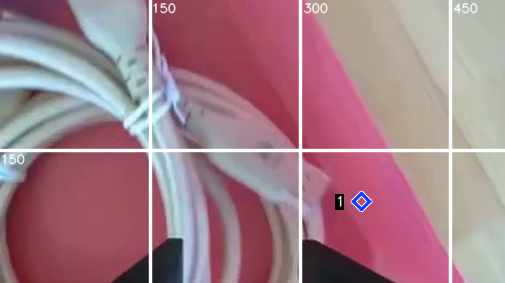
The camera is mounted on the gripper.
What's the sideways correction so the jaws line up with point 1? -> 51 mm to the right
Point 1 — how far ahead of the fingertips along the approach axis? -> 57 mm
